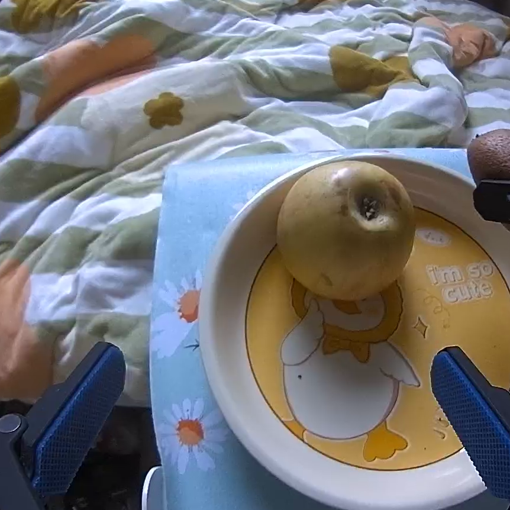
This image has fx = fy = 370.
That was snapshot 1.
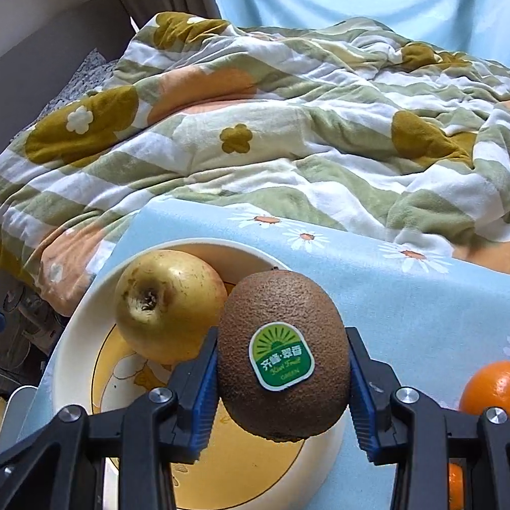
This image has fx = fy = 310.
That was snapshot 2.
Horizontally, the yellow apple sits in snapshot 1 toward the right.
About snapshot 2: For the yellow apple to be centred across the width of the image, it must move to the right.
